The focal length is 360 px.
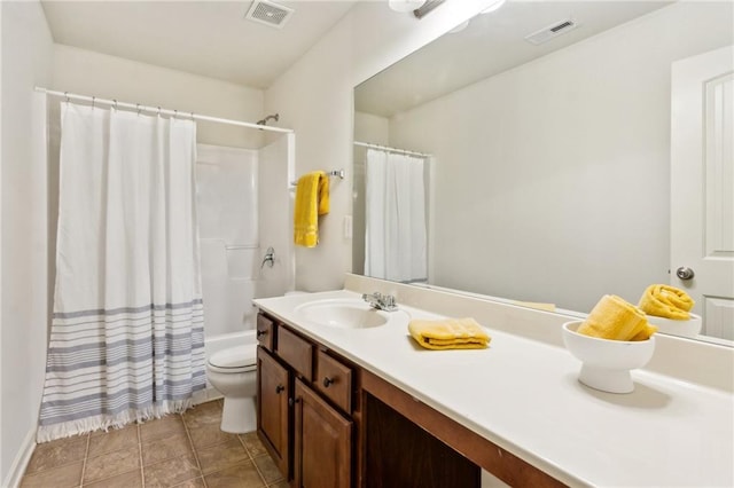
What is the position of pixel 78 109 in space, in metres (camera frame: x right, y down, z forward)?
(-1.65, -0.77, 2.07)

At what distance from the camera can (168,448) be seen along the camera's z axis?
1889 millimetres

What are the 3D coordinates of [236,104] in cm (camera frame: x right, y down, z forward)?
(-115, -123, 319)

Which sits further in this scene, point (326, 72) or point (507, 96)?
point (326, 72)

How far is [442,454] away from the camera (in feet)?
3.88

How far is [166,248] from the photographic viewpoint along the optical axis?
7.42ft

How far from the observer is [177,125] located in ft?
7.55

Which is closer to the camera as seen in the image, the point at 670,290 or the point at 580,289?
the point at 670,290

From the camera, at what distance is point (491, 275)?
1378 mm

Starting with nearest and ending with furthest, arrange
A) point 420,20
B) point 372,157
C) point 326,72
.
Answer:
point 420,20
point 372,157
point 326,72

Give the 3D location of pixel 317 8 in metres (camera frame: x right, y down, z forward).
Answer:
(-0.29, -1.36, 2.08)

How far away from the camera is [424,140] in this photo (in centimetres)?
166

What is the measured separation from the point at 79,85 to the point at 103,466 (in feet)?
8.08

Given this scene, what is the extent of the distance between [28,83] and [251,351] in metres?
1.83

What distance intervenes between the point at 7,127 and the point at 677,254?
95.7 inches

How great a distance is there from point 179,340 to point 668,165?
8.15 feet

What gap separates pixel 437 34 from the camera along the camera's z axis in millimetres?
1576

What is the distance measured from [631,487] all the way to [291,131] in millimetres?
2661

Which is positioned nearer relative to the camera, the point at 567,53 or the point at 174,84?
the point at 567,53

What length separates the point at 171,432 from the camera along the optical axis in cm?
204

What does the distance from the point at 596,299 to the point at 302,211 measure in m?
1.75

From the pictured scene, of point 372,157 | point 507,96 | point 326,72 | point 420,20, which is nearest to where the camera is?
point 507,96

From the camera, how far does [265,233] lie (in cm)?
312
